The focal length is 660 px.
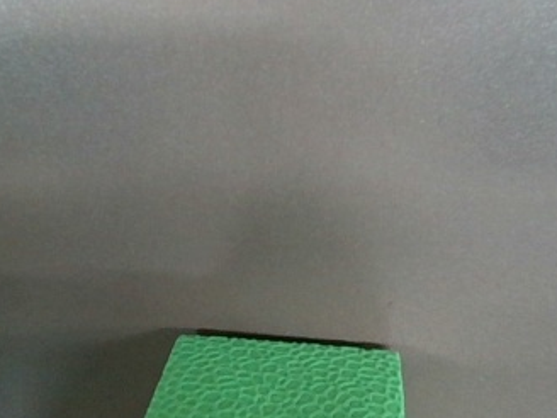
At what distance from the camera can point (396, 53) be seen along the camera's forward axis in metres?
0.163

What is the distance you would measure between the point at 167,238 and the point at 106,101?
0.128ft

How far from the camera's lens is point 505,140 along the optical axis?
0.542 ft

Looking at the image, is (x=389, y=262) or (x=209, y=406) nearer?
(x=209, y=406)

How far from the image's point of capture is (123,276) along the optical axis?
0.603 feet

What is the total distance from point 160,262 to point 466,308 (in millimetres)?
85

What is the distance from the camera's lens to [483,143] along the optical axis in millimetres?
166

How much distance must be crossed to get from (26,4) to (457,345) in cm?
14.4

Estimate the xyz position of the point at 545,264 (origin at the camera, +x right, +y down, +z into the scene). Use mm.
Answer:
(72, 15, 172)

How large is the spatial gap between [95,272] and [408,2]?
0.358 ft

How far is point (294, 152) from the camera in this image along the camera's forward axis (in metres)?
0.171

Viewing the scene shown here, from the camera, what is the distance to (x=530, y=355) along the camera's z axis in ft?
0.585

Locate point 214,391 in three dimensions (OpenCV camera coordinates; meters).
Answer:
(-0.014, 0.042, 0.149)

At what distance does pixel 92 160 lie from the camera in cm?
17.7

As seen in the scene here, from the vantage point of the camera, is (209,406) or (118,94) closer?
(209,406)

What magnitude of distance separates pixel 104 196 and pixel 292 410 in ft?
0.255

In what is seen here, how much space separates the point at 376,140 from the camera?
169mm

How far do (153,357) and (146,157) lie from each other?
5.8 centimetres

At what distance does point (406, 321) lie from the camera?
7.05 inches

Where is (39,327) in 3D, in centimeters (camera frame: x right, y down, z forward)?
(-6.8, 3.4, 19.0)
